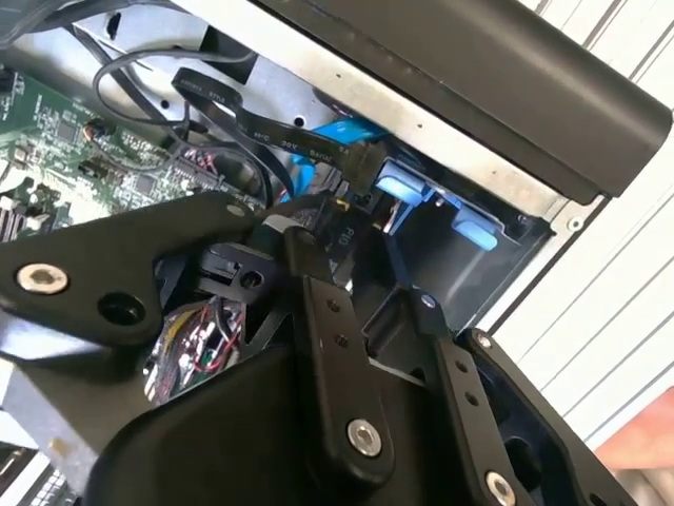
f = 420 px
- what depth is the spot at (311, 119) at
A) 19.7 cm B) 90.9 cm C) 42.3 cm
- A
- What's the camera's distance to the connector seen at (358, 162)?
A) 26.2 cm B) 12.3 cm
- B
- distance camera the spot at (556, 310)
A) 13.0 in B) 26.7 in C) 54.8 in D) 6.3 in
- A
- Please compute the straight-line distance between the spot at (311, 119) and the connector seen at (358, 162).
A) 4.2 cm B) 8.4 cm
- B
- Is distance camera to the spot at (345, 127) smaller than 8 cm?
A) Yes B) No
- B
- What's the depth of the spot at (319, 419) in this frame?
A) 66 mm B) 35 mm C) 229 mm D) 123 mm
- A
